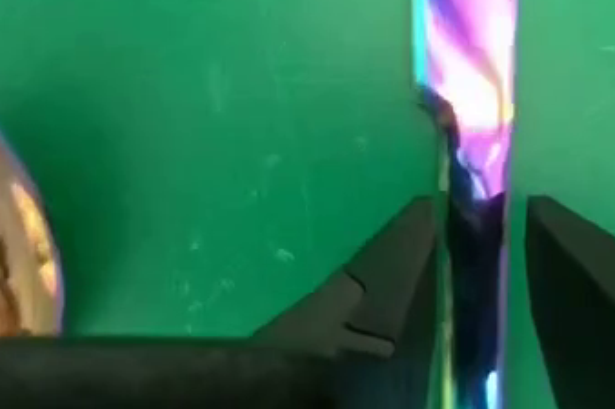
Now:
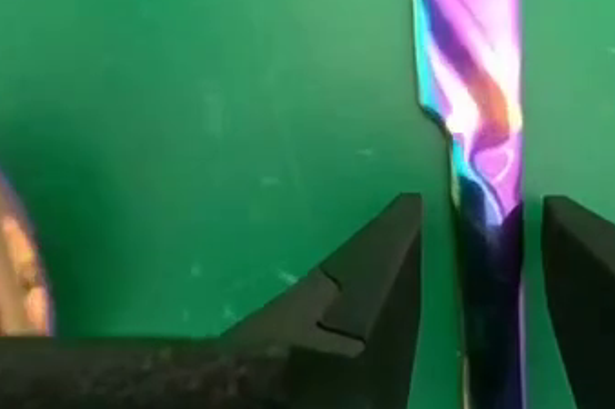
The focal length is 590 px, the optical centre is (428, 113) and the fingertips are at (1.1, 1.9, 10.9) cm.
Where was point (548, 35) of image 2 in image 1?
[542, 34]
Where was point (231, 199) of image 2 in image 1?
[230, 176]
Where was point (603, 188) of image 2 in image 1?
[587, 181]
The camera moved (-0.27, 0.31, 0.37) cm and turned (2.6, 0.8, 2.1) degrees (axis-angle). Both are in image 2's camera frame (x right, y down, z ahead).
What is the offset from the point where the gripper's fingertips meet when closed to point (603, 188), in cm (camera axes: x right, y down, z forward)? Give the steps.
Match in image 1: (587, 181)
Lens distortion: small
Corrected for the turn = (587, 181) rotated by (-2.6, -0.8, -2.1) degrees = (582, 202)
Disparity in x = 582 - 603 = -21 px
Pixels from centre = 582 - 428 = 154 px
Depth = (focal length * move right - pixels from centre * move ahead) / disparity = (590 * (-0.27) - 154 * 0.37) / (-21) = (-159.3 - 56.98) / (-21) = -216.28 / (-21) = 10.3 cm
Right of the camera = (x - centre x) * depth / focal length = (603 - 428) * 10.3 / 590 = 3.1 cm
Down from the camera = (y - centre y) * depth / focal length = (188 - 113) * 10.3 / 590 = 1.3 cm
From the fingertips = (right, down, depth) - fingertips = (3.1, 1.3, 10.3) - (1.1, 1.9, 10.9) = (2.0, -0.6, -0.6) cm
Would closing now pinch that exact spot? maybe
